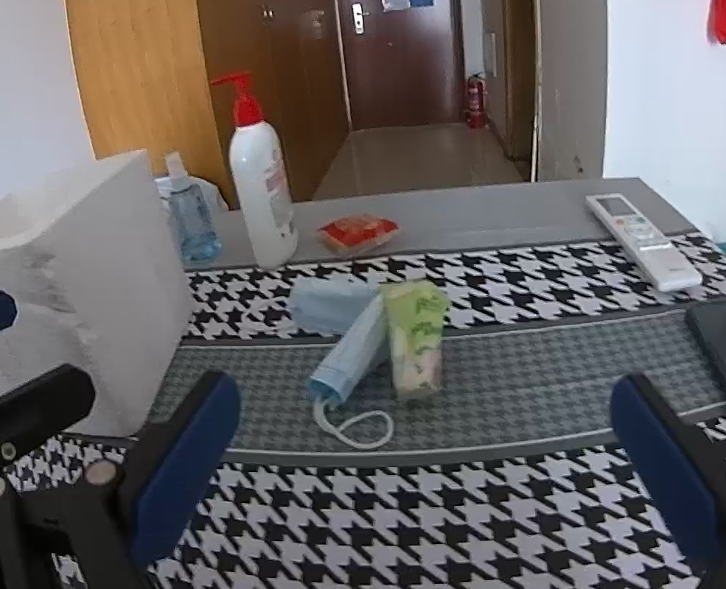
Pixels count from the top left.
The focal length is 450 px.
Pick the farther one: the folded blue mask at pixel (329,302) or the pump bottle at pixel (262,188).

the pump bottle

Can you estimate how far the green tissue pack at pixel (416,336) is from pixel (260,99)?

180.7 cm

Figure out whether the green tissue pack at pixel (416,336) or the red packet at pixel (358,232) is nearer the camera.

the green tissue pack

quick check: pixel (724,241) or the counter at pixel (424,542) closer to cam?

the counter at pixel (424,542)

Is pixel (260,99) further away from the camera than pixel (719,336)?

yes

